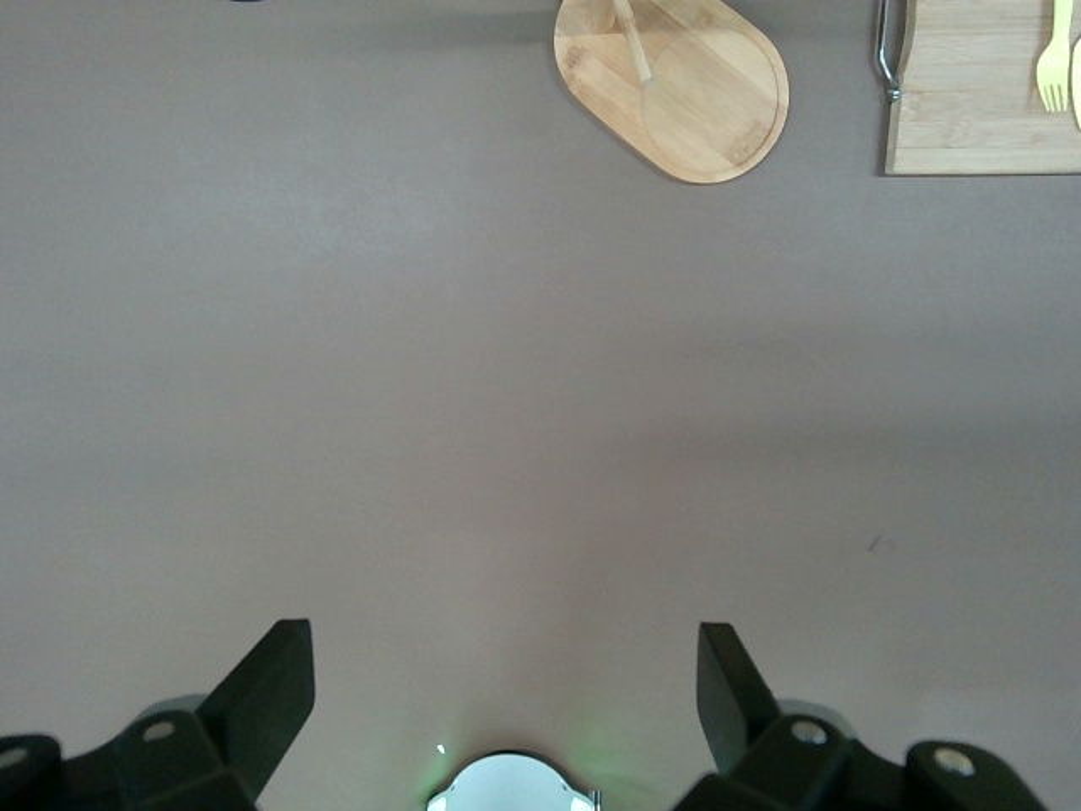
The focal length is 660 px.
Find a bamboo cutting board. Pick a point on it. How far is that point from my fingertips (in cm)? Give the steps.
Where the fingertips would meet: at (504, 660), depth ≈ 16.4 cm
Bamboo cutting board: at (700, 102), depth ≈ 56.8 cm
Forward = object depth - fingertip depth = 56.8 - 16.4 = 40.4 cm
Right of the fingertips ≈ 14.5 cm
Down from the fingertips ≈ -33.3 cm
Total distance = √(forward² + right² + down²) = √(40.4² + 14.5² + (-33.3)²) = 54.3 cm
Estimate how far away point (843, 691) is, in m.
0.709
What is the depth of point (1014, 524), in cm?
66.2
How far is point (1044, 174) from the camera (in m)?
0.585
